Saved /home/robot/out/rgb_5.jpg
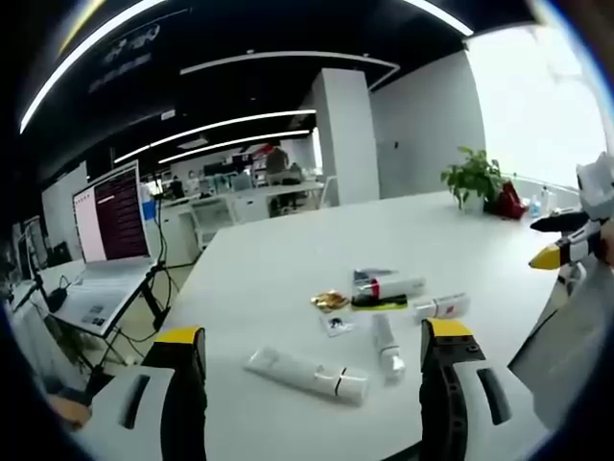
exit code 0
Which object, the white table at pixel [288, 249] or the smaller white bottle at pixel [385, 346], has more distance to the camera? The white table.
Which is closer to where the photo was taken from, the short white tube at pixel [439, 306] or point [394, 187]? Pretty sure it's the short white tube at pixel [439, 306].
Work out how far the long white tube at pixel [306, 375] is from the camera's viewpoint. 23.4 centimetres.
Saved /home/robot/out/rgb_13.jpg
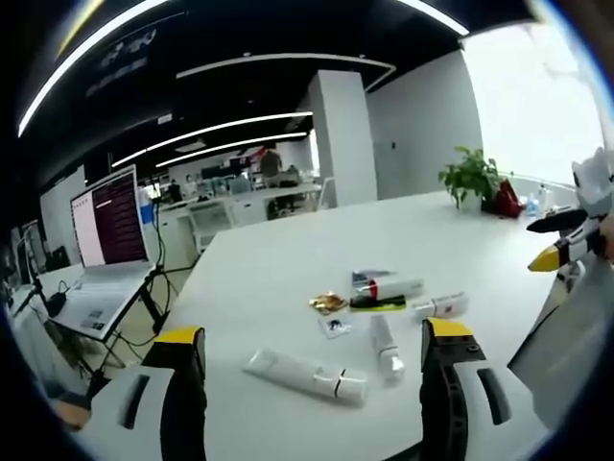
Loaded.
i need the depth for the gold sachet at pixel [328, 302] The camera is 41.7 centimetres from the gold sachet at pixel [328, 302].
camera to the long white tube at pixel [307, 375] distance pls Its depth is about 23.4 centimetres.
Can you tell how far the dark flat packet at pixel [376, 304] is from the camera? Somewhere near 38.3 centimetres.
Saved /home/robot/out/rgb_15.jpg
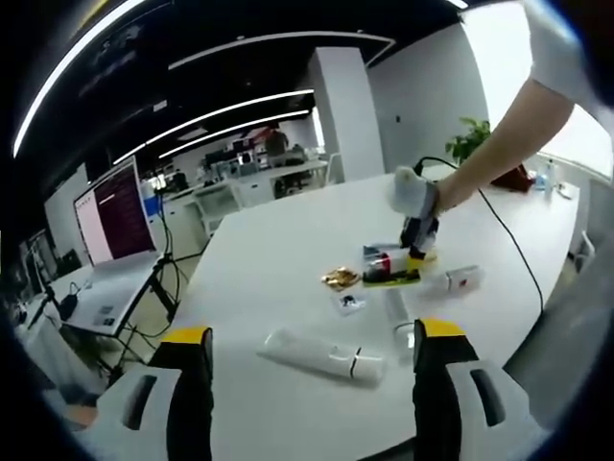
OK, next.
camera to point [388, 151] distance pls About 348.7 centimetres.
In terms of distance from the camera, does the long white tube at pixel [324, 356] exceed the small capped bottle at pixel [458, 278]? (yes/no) No
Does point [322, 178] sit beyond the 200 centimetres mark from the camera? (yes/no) Yes
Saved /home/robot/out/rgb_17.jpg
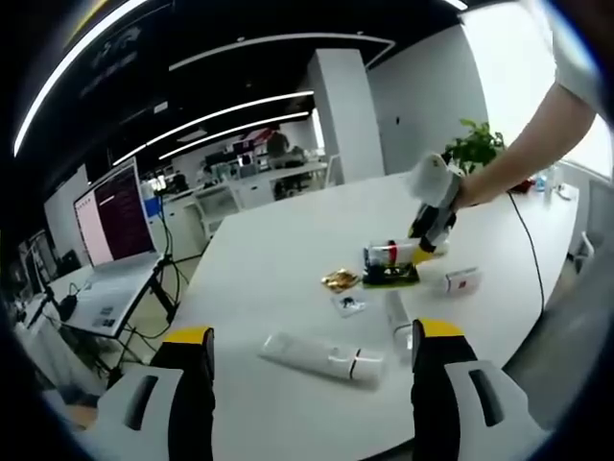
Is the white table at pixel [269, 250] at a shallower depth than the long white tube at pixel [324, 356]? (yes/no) No
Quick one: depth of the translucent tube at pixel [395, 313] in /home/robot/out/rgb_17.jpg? Close to 27.0 centimetres.
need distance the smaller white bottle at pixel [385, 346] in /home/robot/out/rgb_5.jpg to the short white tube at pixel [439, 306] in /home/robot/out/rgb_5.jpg Estimated: 13.9 centimetres.
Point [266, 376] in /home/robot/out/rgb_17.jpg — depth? It's about 24.0 centimetres away.
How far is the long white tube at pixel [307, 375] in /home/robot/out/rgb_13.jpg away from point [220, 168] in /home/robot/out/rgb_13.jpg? Best guess: 528.3 centimetres.
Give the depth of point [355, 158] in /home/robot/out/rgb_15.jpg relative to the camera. I'd estimate 286.4 centimetres.
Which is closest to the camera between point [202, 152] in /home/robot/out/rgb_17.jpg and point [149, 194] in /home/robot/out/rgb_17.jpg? It looks like point [149, 194] in /home/robot/out/rgb_17.jpg is nearer.
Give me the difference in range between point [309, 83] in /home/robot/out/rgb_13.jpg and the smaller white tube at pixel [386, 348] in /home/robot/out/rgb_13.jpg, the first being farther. Just about 256.1 centimetres.
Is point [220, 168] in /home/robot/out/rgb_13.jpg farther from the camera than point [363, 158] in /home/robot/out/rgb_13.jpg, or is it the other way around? Point [220, 168] in /home/robot/out/rgb_13.jpg.
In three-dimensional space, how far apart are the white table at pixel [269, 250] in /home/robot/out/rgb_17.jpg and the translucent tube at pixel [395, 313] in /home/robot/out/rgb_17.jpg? Looks like 44.0 centimetres.
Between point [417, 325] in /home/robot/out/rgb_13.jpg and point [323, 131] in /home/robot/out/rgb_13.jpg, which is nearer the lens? It looks like point [417, 325] in /home/robot/out/rgb_13.jpg is nearer.
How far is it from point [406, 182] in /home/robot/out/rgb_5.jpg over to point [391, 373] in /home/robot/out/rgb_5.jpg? My estimate is 350.2 centimetres.
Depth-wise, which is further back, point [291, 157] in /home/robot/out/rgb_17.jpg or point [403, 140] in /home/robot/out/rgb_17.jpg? It would be point [291, 157] in /home/robot/out/rgb_17.jpg.
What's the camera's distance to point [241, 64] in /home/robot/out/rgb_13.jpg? 213.3 centimetres or so.
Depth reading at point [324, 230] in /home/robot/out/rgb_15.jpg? The depth is 65.5 centimetres.
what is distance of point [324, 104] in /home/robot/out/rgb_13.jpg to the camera Its depth is about 258.5 centimetres.
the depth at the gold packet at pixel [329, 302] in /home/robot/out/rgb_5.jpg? 41.8 centimetres.
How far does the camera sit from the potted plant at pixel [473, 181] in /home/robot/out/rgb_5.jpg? The camera is 74.2 centimetres from the potted plant at pixel [473, 181] in /home/robot/out/rgb_5.jpg.
